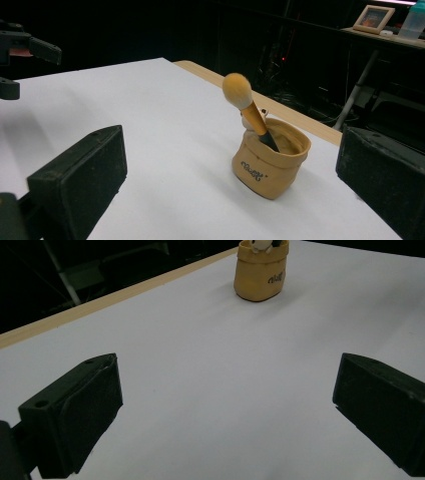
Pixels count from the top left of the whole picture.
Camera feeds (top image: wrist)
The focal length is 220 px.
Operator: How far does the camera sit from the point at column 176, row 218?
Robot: Maybe 23.9 centimeters.
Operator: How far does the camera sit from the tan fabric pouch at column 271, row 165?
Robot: Maybe 24.4 centimeters.
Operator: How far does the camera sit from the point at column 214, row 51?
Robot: Maybe 162.5 centimeters.
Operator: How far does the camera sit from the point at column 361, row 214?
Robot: Maybe 26.8 centimeters.
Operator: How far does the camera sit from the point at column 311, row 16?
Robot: Maybe 177.0 centimeters.
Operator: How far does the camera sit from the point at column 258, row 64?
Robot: Maybe 170.6 centimeters.
